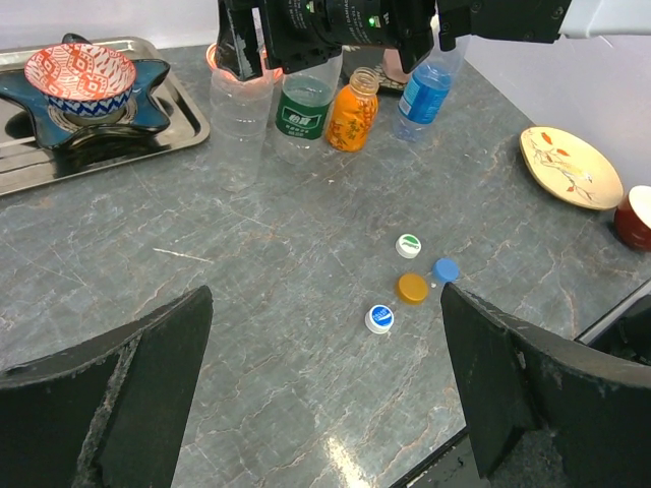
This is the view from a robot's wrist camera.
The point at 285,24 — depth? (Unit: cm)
29.3 centimeters.
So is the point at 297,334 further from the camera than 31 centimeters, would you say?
Yes.
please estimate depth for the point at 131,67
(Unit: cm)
50.9 centimeters.
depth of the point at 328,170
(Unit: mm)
582 millimeters.
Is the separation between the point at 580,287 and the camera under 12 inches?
No.
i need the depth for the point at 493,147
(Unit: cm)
71.8 centimeters.
